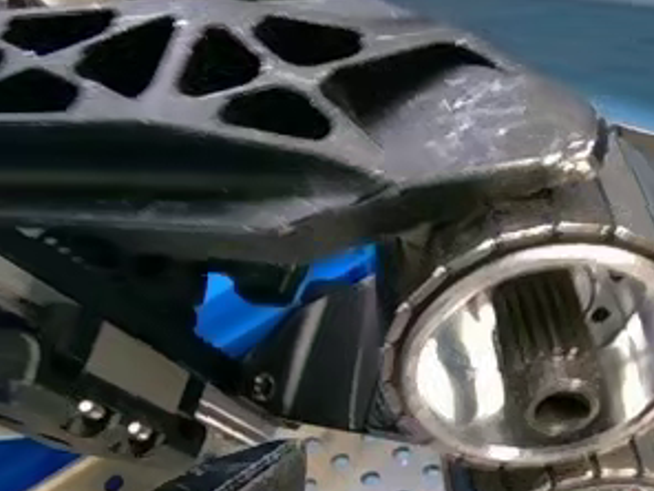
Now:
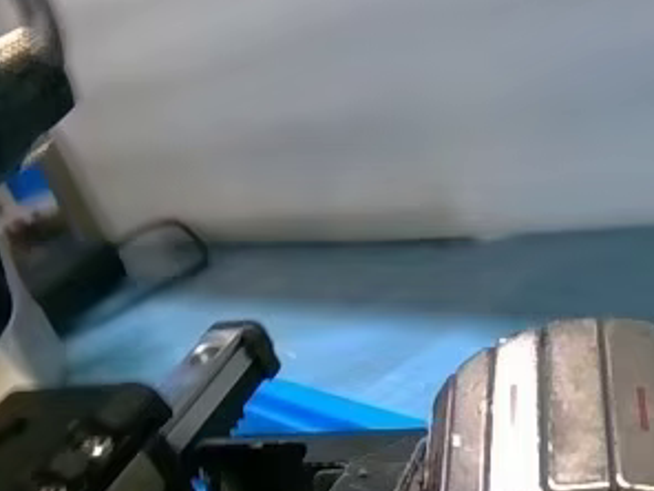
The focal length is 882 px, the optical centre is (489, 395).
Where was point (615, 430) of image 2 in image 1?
moved
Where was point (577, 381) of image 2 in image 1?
moved
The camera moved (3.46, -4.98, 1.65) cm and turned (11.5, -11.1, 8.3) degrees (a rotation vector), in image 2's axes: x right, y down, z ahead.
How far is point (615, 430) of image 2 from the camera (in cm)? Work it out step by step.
Match in image 1: it moved, so can't triangulate
Estimated depth ≈ 7.7 cm
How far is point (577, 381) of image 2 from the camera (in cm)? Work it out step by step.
Match in image 1: it moved, so can't triangulate
Estimated depth ≈ 8.1 cm
